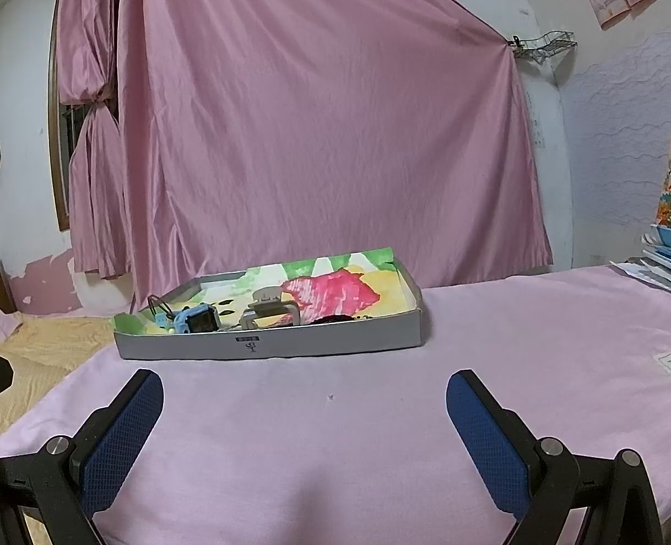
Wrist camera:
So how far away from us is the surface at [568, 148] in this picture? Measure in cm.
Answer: 113.5 cm.
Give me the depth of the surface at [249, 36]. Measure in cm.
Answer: 105.3 cm.
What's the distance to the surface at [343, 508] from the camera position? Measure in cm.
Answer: 14.5 cm.
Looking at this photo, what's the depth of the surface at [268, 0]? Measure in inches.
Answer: 39.3 in.
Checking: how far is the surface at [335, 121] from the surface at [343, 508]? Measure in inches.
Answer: 45.8 in.
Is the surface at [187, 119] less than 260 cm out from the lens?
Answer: Yes.
